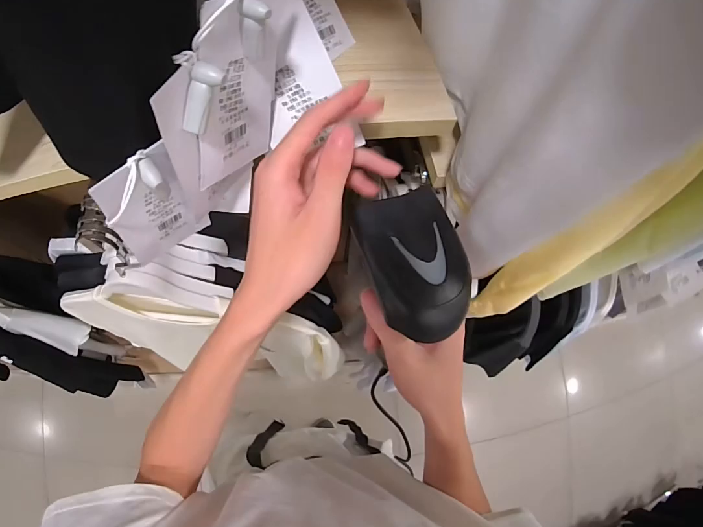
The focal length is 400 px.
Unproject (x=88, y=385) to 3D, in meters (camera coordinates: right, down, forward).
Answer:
(-0.678, 0.331, 0.844)

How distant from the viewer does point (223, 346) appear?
270 mm

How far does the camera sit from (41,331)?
0.634 meters

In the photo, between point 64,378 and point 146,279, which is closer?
point 146,279

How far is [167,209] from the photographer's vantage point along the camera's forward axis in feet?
0.917

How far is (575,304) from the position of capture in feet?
2.267

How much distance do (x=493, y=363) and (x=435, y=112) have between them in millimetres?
685

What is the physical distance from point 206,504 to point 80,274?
42.1 cm

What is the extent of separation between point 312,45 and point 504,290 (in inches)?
9.22

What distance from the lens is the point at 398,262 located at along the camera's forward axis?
248 millimetres

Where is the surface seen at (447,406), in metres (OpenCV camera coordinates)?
(0.079, 0.112, 0.298)

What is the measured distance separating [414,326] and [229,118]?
185mm

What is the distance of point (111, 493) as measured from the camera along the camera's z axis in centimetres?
25.9

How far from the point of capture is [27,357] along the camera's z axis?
24.72 inches

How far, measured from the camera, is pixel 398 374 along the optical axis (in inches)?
11.38

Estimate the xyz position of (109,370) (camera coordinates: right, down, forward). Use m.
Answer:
(-0.655, 0.304, 0.924)

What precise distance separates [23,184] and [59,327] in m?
0.561

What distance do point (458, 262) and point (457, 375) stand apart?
98 millimetres

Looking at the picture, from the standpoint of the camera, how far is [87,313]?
0.585 meters
